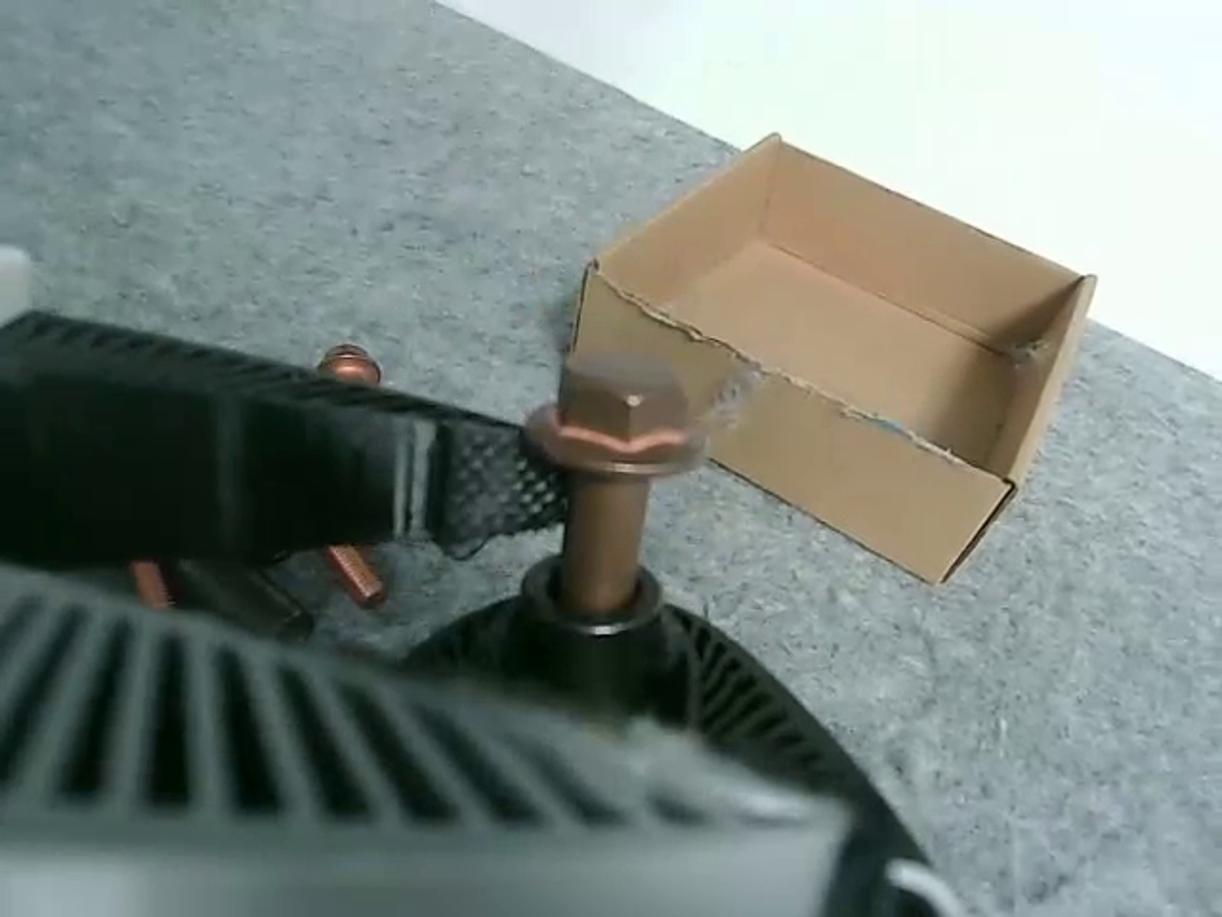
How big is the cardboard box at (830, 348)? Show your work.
Actual span ≈ 14.9 cm
Edge pixels: (609, 249), (1037, 441)
Span in pixels = √((1037 − 609)² + (441 − 249)²) = 469 px
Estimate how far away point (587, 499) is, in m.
0.097
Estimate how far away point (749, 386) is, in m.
0.266
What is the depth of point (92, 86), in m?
0.396
